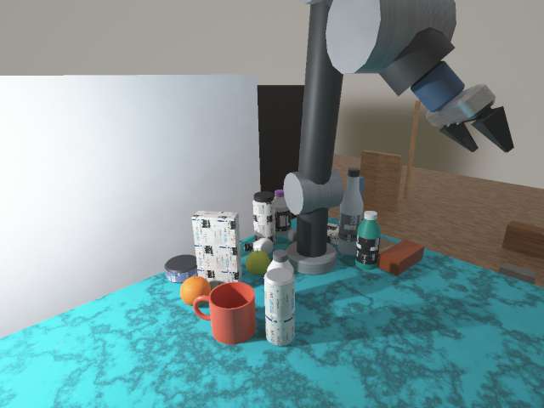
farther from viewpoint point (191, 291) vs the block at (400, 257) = the block at (400, 257)
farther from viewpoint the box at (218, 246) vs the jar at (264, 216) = the jar
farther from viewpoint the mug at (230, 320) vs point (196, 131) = point (196, 131)
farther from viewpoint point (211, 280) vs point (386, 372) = point (211, 280)
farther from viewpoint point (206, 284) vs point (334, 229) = point (334, 229)
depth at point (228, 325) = 59.3 cm
